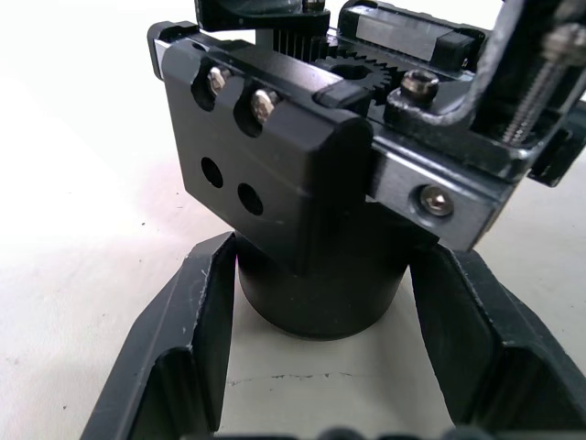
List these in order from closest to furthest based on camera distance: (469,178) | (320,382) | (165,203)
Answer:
(469,178), (320,382), (165,203)

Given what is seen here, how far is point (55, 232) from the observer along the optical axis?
12.3cm

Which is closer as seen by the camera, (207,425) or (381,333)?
(207,425)

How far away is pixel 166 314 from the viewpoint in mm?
63

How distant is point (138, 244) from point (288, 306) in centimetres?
6.1

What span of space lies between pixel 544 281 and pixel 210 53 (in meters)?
0.115

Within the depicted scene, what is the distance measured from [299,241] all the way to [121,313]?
0.223ft

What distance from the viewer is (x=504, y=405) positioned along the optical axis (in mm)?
62

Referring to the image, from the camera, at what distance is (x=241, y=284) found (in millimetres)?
98

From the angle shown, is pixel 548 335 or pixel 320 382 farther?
pixel 320 382

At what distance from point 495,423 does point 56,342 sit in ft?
0.341

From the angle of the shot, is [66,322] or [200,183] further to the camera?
[66,322]

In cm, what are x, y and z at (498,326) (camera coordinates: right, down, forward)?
(3.4, 1.8, 6.0)

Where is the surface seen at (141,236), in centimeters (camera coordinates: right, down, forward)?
(-5.1, 0.5, 12.2)

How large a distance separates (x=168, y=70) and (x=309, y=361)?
0.077 m

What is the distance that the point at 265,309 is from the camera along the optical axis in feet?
0.301

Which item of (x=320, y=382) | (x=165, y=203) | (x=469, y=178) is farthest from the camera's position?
(x=165, y=203)

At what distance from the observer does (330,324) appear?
0.284 feet

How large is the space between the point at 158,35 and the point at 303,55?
30 mm

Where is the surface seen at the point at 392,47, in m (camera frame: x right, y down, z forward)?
(0.021, -0.036, 0.075)

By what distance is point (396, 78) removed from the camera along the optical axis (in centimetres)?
6.9

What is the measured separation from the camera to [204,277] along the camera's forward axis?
0.070 metres

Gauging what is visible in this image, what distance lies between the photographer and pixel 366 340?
9.9cm
